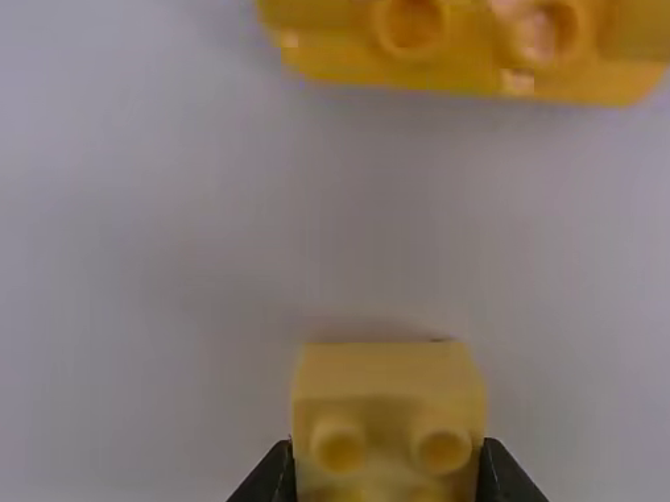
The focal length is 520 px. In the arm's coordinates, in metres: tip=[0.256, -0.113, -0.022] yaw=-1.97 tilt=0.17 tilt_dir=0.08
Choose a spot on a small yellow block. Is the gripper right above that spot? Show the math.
Small yellow block: at (388, 377)
Spot straight below the gripper: (379, 471)
Error right in the picture ≈ 0.002 m
Error up in the picture ≈ 0.020 m
Picture right, in the arm's axes = (cos(yaw), sin(yaw)) = (cos(-1.97), sin(-1.97)) = (-0.389, -0.921)
Picture up, in the arm's axes = (-sin(yaw), cos(yaw)) = (0.921, -0.389)
Move = error right × picture right + error up × picture up = 0.002 × (-0.389, -0.921) + 0.020 × (0.921, -0.389) = (0.018, -0.010) m
New position = tip + move = (0.256, -0.113) + (0.018, -0.010) = (0.274, -0.123) m
Length of the move = √(0.018² + (-0.010)²) = 0.021 m
Lined up (within 0.02 m)? 0.021 ≥ 0.02, so no
